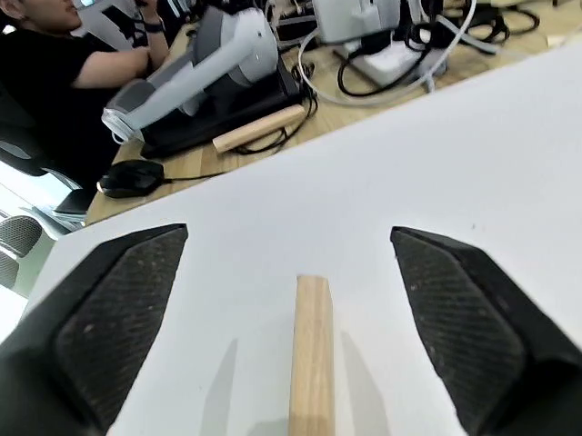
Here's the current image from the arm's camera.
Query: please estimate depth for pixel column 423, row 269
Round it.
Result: 0.08 m
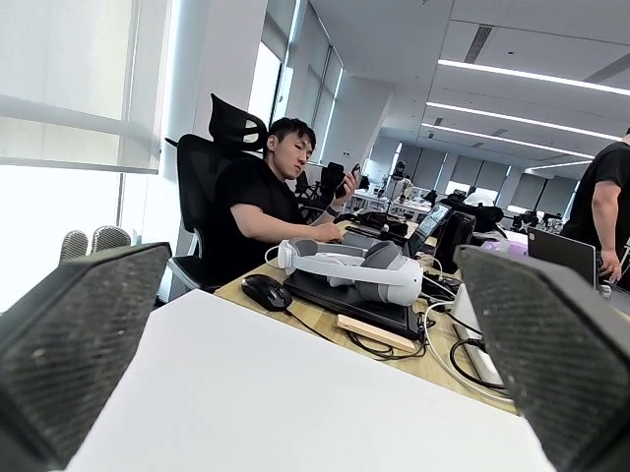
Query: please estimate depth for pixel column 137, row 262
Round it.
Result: 0.07 m
